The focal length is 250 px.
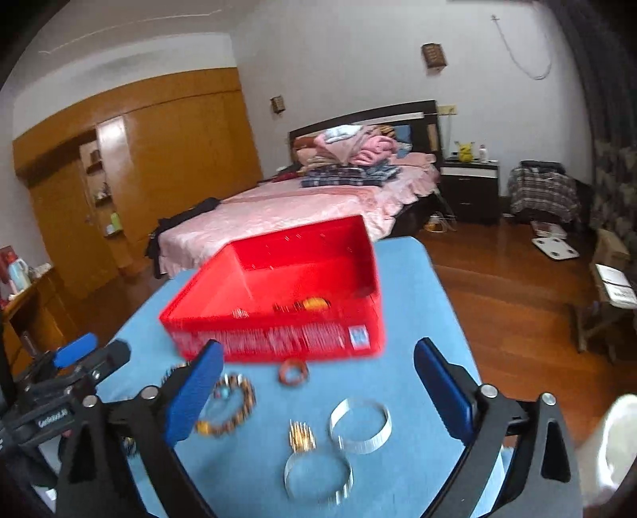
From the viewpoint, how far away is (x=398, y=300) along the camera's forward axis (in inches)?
11.24

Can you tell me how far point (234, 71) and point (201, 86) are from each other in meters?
0.679

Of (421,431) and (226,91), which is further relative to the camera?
(226,91)

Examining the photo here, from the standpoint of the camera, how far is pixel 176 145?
254.9 centimetres

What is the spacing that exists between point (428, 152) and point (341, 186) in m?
1.187

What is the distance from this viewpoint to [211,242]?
86.2 cm

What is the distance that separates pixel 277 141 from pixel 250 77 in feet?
4.039

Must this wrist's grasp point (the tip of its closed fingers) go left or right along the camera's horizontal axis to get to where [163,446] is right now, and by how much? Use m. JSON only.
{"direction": "left", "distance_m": 0.041}

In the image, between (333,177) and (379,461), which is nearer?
(379,461)

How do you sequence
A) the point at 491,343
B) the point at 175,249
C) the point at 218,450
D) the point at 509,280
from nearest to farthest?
the point at 218,450 → the point at 491,343 → the point at 509,280 → the point at 175,249

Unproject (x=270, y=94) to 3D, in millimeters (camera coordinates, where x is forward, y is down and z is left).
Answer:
(2727, -2490, 666)

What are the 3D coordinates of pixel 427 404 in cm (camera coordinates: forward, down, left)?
(15.9, 10.4, -8.6)

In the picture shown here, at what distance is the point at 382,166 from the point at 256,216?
2.534ft

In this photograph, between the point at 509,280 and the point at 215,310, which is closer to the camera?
the point at 215,310

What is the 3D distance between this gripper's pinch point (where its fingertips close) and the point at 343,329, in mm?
78

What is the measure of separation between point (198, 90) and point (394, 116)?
2.775m

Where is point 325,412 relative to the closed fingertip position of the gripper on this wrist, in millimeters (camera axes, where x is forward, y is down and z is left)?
(48, 79, -4)

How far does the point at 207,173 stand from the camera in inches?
118.07

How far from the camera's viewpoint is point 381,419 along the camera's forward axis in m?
0.159

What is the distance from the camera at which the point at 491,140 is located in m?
1.469

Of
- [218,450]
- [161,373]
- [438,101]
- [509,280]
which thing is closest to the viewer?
[218,450]

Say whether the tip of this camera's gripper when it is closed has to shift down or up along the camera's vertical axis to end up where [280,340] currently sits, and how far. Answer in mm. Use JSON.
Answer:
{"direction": "down", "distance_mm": 27}

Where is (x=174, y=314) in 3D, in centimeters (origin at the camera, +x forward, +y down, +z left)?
(26.4, 5.3, 17.8)

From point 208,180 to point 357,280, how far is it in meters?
3.392

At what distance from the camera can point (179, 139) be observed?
2.556m

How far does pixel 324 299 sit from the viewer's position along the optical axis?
12.07 inches

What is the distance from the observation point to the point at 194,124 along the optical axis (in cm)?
264.3
